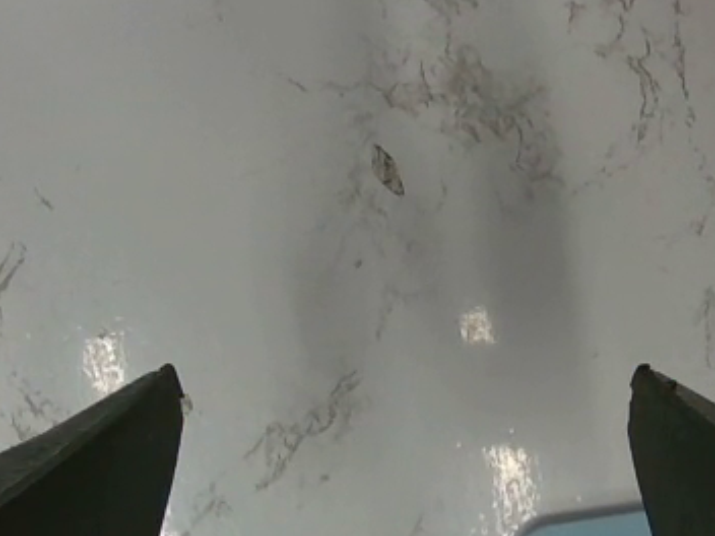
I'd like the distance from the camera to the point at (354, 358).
0.21 m, roughly.

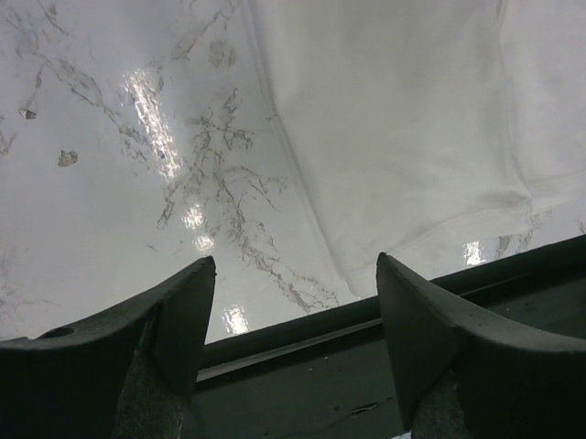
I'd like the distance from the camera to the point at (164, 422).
0.09 m, roughly.

